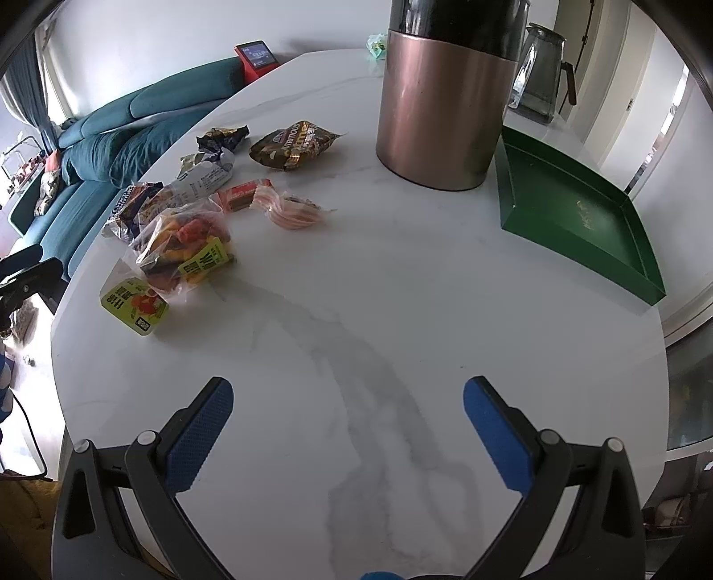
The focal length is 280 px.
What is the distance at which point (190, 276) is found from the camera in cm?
19.2

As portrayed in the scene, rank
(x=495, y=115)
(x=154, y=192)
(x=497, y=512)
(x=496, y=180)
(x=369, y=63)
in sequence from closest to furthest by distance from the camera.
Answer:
(x=497, y=512)
(x=495, y=115)
(x=154, y=192)
(x=496, y=180)
(x=369, y=63)

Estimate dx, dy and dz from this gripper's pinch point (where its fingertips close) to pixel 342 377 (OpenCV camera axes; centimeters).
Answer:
(-0.5, 1.8, 5.6)

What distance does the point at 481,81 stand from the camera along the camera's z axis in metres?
0.162

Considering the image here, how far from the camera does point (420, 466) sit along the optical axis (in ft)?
0.513

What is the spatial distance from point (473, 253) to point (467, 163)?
0.099 meters

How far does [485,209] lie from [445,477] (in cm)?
25.9

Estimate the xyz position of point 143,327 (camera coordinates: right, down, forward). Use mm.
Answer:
(-174, 24, 184)

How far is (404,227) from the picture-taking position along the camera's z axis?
0.810 ft

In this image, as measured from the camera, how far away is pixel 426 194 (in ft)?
0.885

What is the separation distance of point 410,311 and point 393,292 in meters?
0.021

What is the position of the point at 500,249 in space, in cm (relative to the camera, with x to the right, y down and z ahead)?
(14.8, -4.9, 23.8)

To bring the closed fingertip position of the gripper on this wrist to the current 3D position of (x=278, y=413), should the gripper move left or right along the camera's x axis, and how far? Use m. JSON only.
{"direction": "left", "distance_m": 0.050}

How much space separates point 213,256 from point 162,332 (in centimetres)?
8.4

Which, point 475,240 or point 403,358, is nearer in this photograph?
point 403,358

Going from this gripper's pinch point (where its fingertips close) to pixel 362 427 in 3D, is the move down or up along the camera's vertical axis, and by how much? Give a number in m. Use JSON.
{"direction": "down", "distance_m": 0.049}

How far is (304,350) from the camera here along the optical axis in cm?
19.5

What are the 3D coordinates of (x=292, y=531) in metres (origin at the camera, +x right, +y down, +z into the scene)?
(-0.038, 0.157, 0.134)

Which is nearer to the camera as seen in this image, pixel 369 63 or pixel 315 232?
pixel 315 232

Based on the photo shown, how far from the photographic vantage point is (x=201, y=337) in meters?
0.198

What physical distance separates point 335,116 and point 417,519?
1.600 feet

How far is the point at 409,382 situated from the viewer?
7.24 inches

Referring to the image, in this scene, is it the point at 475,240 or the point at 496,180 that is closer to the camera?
the point at 475,240

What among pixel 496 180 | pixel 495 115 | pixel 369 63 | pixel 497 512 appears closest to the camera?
pixel 497 512

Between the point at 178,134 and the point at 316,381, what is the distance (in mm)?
1091

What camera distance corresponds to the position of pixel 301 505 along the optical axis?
14.4 cm

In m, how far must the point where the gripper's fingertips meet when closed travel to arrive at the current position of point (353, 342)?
0.068
